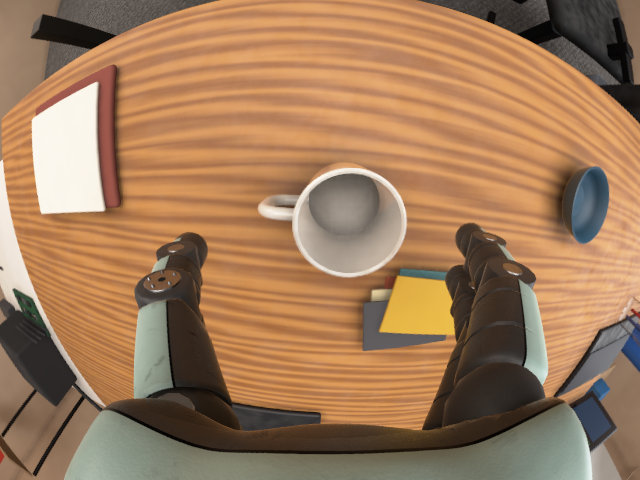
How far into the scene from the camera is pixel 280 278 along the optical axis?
31.7cm

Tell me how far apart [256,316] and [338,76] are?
0.323 metres

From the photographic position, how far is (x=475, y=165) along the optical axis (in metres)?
0.254

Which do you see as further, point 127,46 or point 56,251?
point 56,251

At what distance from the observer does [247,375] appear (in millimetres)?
398

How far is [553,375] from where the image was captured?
424 mm

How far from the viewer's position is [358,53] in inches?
8.49

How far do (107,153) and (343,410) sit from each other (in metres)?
0.603

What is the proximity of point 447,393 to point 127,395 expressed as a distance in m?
0.874

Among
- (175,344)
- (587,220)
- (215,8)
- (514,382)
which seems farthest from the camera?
(587,220)

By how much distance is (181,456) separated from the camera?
0.023 m

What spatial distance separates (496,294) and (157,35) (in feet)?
1.339

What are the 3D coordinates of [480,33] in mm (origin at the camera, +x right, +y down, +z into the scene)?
(195, -251, 189)

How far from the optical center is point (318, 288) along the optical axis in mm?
321

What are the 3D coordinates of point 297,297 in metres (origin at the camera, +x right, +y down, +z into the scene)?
(-0.030, 0.076, 0.327)

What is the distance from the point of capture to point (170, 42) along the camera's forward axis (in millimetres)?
206

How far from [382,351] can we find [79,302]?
639mm

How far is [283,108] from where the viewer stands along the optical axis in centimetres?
24.2

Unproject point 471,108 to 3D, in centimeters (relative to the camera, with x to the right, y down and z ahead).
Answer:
(17.6, -15.2, 22.9)

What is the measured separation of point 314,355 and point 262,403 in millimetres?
199

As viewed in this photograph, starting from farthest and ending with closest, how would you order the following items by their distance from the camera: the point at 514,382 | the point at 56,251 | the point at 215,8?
the point at 56,251
the point at 215,8
the point at 514,382

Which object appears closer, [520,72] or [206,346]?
[206,346]

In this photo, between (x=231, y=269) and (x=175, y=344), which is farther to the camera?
(x=231, y=269)
